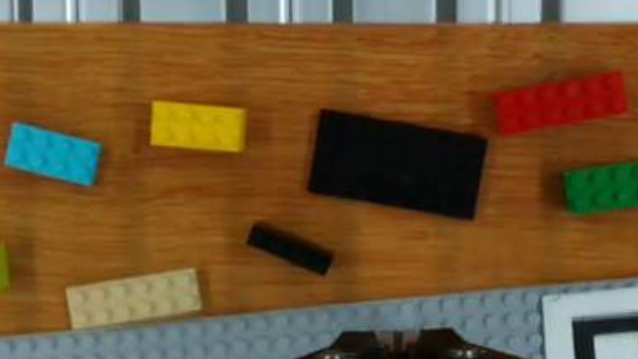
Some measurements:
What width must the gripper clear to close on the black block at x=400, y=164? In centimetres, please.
3.1 centimetres
